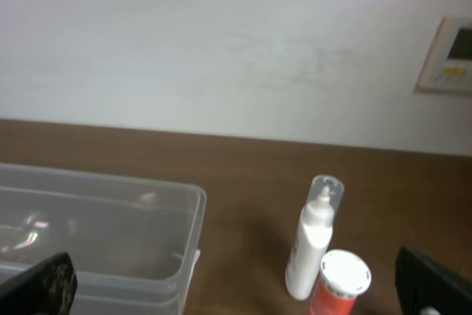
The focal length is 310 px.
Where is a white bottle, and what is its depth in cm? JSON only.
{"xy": [315, 229], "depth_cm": 29.8}
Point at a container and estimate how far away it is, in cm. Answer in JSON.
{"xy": [8, 214], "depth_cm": 39.3}
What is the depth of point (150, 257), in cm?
38.0
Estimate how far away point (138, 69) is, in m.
0.60
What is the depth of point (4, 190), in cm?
37.2
